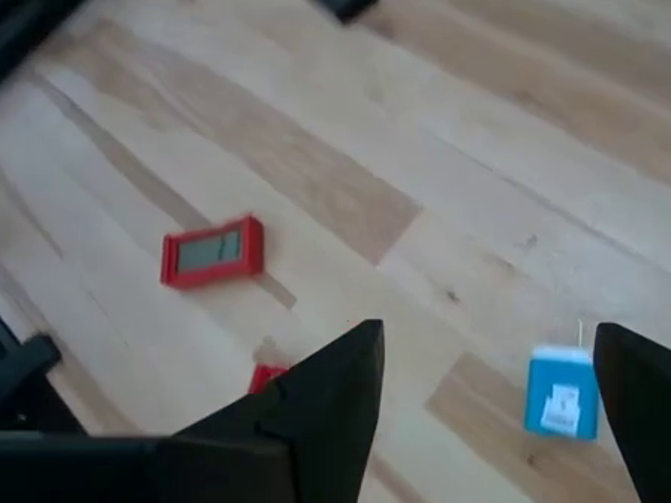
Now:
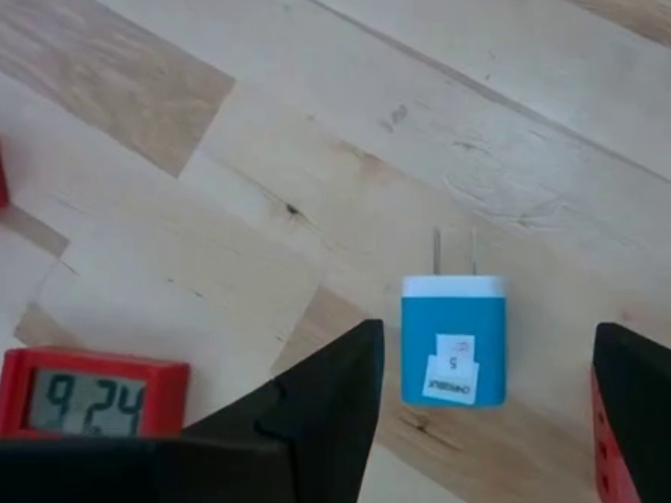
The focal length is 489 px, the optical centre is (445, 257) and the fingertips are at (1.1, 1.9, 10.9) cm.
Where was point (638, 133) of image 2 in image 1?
out of view
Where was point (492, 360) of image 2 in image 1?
[588, 406]
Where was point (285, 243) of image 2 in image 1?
[444, 317]
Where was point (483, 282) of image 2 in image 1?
[587, 354]
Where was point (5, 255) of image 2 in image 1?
[256, 305]
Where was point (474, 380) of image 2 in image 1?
[576, 418]
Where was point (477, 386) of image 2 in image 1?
[578, 423]
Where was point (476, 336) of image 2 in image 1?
[579, 388]
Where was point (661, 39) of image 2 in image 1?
out of view
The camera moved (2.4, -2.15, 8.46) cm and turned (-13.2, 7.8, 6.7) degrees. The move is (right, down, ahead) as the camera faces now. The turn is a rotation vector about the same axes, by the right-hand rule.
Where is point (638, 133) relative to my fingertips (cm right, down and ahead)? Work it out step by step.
Match in image 1: out of view, so can't triangulate
Estimated depth ≈ 17.6 cm
Right of the camera = (x - centre x) × depth / focal length = (638 - 445) × 17.6 / 489 = 6.9 cm
Down from the camera = (y - centre y) × depth / focal length = (133 - 257) × 17.6 / 489 = -4.5 cm
From the fingertips = (right, down, depth) - fingertips = (6.9, -4.5, 17.6) - (1.1, 1.9, 10.9) = (5.8, -6.4, 6.7) cm
Between the fingers? no
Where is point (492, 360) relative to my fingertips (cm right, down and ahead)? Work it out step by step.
Match in image 1: (588, 406)
Lens distortion: small
Corrected for the turn = (588, 406) rotated by (13.2, -7.8, -6.7) degrees = (523, 274)
Disparity in y = 274 - 360 = -86 px
Pixels from centre = 274 - 257 = 17 px
Depth = (focal length × move down - pixels from centre × move ahead) / disparity = (489 × (-2.15) - 17 × 8.46) / (-86) = (-1051.35 - 143.82) / (-86) = -1195.17 / (-86) = 13.9 cm
Right of the camera = (x - centre x) × depth / focal length = (492 - 445) × 13.9 / 489 = 1.3 cm
Down from the camera = (y - centre y) × depth / focal length = (360 - 257) × 13.9 / 489 = 2.9 cm
From the fingertips = (right, down, depth) - fingertips = (1.3, 2.9, 13.9) - (1.1, 1.9, 10.9) = (0.2, 1.0, 3.0) cm
Between the fingers? no
